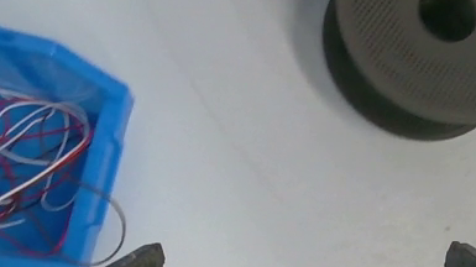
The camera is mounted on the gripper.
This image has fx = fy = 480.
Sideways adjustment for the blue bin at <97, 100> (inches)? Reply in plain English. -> Compared with the fingertips, the blue bin at <97, 100> sits off to the side by 6.0 in to the left.
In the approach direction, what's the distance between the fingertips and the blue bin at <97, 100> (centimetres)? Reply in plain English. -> In the pointing direction, the distance still to close between the jaws and the blue bin at <97, 100> is 19.4 cm.
